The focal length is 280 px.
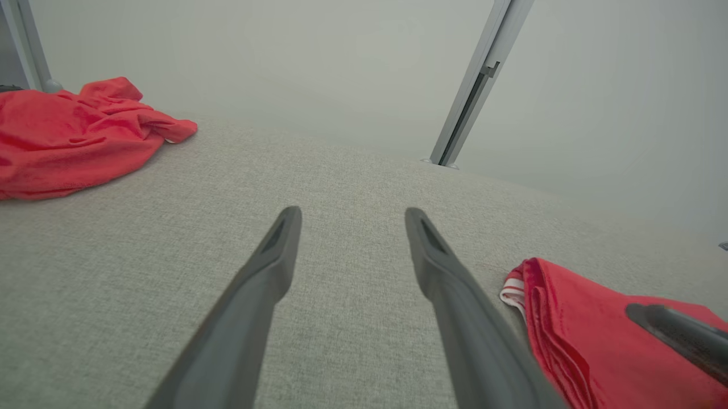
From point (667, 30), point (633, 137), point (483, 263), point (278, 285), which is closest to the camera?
point (278, 285)

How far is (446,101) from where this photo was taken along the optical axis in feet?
2.14

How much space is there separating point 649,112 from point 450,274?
898 mm

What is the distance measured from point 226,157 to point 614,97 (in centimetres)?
82.1

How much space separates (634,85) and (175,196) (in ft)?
2.95

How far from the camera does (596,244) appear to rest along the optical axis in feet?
1.06

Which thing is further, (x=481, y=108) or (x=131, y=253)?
(x=481, y=108)

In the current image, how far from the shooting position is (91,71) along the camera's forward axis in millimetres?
642

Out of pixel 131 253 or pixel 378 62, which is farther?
pixel 378 62

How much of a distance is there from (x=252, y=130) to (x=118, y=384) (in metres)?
0.32

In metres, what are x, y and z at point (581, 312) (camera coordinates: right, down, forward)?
(0.154, 0.082, 0.191)

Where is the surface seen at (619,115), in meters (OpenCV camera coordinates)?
(0.614, -0.196, 0.645)

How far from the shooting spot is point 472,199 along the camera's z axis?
0.34m

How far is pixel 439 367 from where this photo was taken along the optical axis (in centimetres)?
17.3

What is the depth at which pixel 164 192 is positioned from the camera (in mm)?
247

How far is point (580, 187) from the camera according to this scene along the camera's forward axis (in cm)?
76.4

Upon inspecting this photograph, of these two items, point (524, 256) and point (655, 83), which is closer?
point (524, 256)

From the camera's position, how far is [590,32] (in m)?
0.56

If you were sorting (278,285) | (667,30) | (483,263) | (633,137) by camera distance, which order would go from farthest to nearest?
(633,137), (667,30), (483,263), (278,285)

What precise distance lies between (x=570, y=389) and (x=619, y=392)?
1.11 inches

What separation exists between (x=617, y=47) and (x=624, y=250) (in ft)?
1.65

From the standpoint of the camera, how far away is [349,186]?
1.023 ft

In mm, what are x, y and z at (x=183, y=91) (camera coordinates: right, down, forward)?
(-432, -254, 662)
